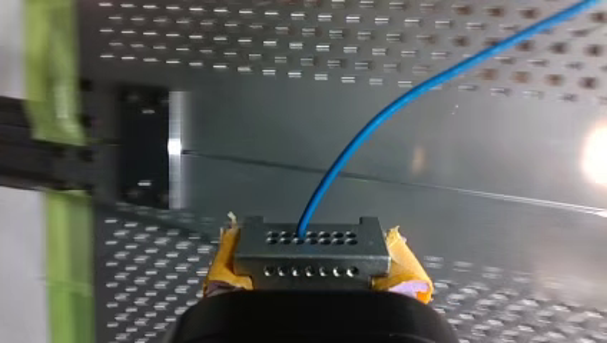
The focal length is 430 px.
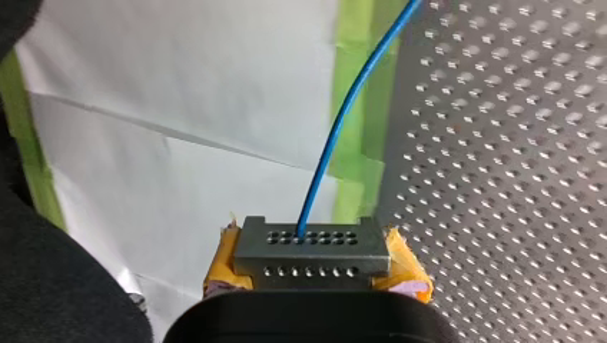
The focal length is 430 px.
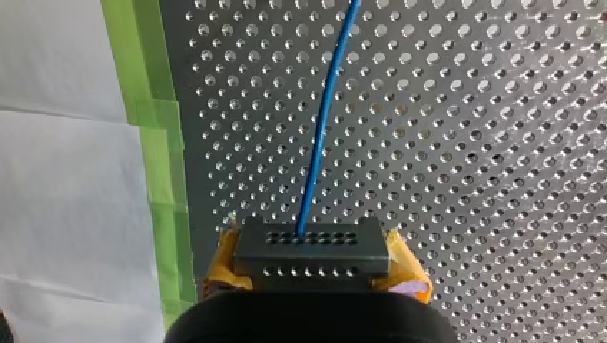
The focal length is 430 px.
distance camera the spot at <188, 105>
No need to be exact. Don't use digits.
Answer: three hundred seventy-eight millimetres
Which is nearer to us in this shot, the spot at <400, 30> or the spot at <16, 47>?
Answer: the spot at <400, 30>
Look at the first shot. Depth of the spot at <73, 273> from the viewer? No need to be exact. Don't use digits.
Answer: four hundred one millimetres
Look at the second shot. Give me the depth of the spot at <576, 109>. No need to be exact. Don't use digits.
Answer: three hundred nine millimetres
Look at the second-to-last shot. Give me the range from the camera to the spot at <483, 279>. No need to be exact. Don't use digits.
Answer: three hundred ninety-five millimetres
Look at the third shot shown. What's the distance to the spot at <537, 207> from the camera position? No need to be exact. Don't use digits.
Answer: three hundred seventy-one millimetres
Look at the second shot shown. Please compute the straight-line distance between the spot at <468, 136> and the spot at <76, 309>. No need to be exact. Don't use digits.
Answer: five hundred twenty-seven millimetres
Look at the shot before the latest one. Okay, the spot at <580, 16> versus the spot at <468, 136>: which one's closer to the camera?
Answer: the spot at <580, 16>
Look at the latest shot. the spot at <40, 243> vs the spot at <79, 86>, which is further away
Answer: the spot at <40, 243>
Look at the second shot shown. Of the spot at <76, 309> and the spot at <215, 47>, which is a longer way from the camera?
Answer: the spot at <76, 309>
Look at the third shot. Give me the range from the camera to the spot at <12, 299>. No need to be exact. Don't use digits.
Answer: five hundred eighty-two millimetres
